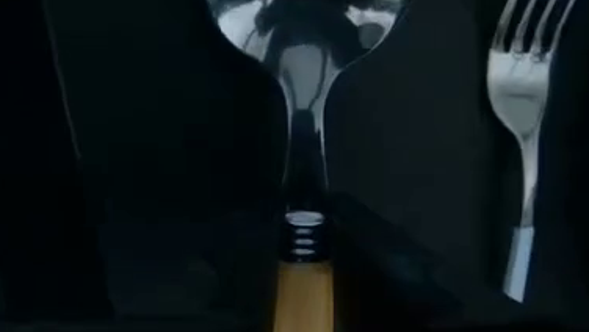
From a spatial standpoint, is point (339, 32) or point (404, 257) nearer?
point (404, 257)

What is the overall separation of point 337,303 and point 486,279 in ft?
0.20

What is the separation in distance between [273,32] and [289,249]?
4.1cm

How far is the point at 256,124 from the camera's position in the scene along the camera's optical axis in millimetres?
114

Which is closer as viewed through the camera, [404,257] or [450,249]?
[404,257]

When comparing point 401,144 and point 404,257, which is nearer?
point 404,257

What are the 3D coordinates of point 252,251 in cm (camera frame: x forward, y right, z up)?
(7.6, -0.6, -1.3)

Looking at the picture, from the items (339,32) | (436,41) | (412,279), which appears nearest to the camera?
(412,279)

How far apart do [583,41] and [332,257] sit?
0.09 metres

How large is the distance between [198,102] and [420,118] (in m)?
0.05

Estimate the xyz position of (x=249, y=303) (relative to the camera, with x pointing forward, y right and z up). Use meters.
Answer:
(0.062, -0.005, -0.016)

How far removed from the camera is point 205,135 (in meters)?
0.11

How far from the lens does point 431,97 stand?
0.12 meters

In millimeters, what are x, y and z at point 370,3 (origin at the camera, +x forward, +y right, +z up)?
(97, 15, 31)

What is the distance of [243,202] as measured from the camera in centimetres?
11.8

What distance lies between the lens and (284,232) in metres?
0.10

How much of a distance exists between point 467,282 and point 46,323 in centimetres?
5.5

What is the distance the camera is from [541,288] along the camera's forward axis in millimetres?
146

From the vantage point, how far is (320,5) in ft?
0.32

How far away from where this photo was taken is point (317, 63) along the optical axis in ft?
0.32

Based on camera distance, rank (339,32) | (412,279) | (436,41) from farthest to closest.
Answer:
(436,41), (339,32), (412,279)

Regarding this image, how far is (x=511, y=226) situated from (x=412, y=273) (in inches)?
3.04

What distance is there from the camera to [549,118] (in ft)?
0.44
